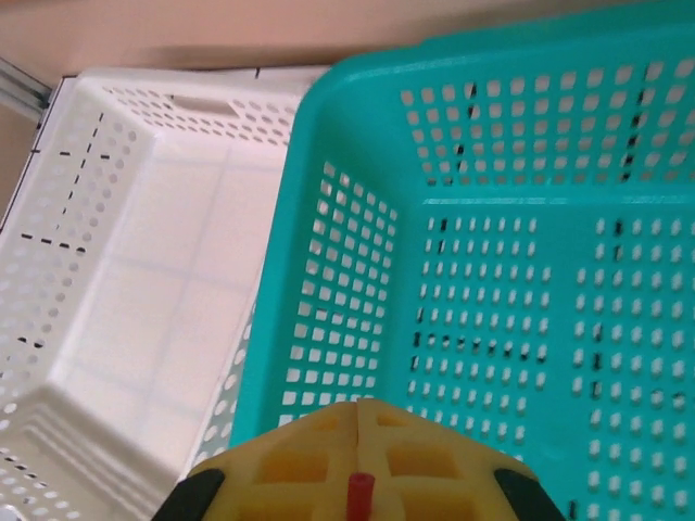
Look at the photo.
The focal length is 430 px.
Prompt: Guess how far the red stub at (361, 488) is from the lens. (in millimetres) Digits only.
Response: 58

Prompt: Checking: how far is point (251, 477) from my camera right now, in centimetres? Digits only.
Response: 6.2

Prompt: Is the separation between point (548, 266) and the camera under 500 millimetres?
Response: Yes.

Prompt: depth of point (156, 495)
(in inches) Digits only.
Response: 12.3

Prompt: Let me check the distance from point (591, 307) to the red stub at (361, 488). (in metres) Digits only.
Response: 0.221

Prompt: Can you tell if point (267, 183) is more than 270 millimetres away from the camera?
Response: Yes.

